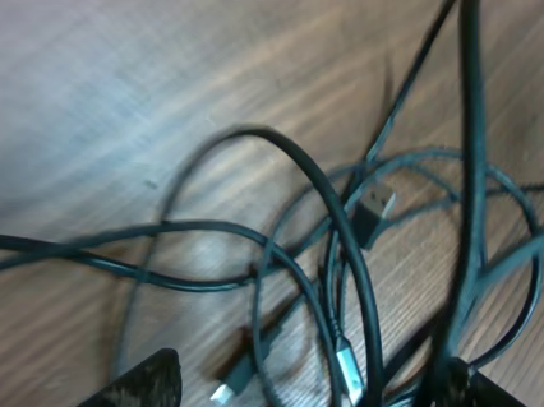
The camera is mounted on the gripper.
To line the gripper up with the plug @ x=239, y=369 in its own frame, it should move 3.2 cm to the left and 6.2 cm down.
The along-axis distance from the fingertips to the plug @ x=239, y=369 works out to 6.4 cm.
